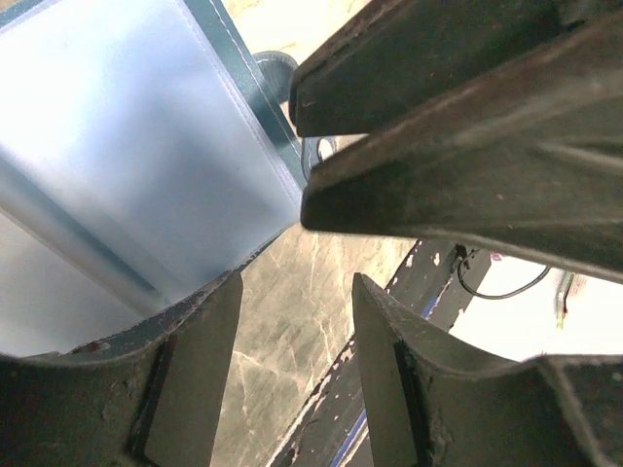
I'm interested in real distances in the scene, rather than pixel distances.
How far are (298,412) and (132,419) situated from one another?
0.562 ft

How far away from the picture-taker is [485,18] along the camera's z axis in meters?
0.061

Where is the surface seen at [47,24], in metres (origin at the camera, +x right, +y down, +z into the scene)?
(-0.070, -0.056, 0.100)

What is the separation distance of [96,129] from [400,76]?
0.090 m

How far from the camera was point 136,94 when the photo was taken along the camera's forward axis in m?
0.115

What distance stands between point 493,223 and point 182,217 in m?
0.105

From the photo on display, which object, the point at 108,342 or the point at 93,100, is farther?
the point at 93,100

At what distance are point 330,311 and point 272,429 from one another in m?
0.071

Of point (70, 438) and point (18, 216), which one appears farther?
point (18, 216)

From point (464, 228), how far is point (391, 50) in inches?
1.29

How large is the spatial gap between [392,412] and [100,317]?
9.9cm

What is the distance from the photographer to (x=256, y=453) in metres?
0.201

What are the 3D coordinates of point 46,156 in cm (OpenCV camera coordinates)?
(-7.4, -2.2, 10.6)

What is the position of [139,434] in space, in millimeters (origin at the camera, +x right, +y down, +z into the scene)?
(-31, 36, 68)

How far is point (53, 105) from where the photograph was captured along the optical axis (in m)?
0.104

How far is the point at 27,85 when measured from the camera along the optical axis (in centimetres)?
10.0

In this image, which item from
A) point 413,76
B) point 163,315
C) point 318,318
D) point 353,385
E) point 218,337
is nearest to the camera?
point 413,76

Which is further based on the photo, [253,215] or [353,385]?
[353,385]

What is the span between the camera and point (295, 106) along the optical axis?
0.075 meters

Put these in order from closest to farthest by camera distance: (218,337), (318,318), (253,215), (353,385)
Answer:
(218,337) < (253,215) < (318,318) < (353,385)

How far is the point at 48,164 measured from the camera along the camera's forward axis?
0.349 ft

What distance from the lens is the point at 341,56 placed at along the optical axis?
0.216ft

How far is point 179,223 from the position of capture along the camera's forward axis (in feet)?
0.444
